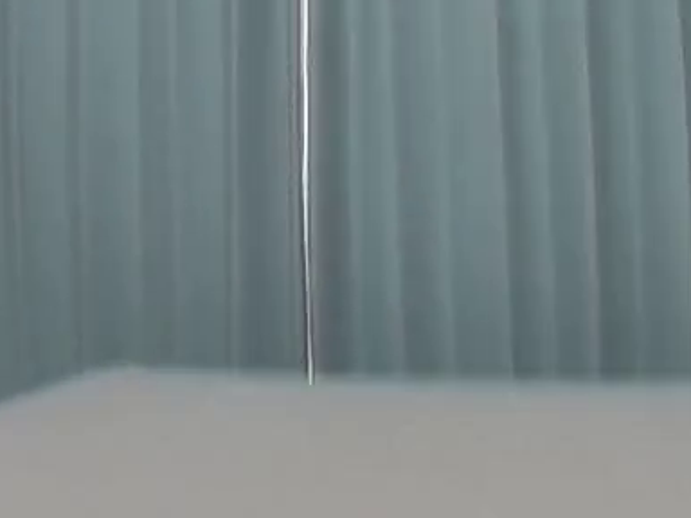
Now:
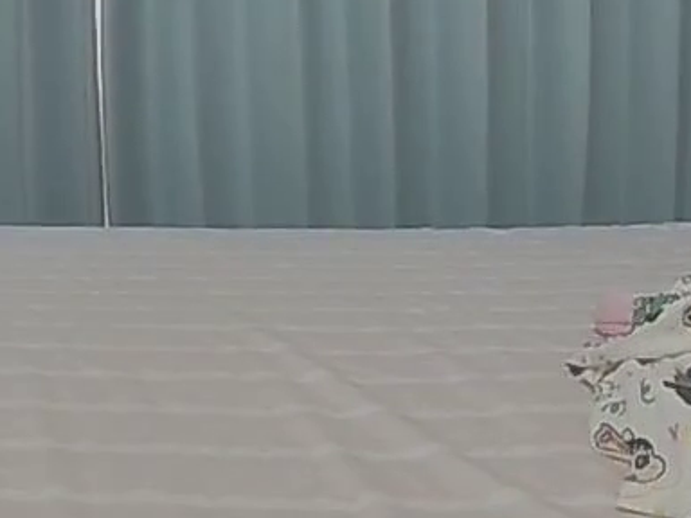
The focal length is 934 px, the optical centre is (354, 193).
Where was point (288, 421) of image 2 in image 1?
out of view
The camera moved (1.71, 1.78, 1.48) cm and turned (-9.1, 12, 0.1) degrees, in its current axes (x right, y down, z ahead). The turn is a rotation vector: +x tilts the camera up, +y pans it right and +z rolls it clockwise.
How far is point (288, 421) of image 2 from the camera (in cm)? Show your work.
Match in image 1: out of view, so can't triangulate
Estimated depth ~ 69.2 cm
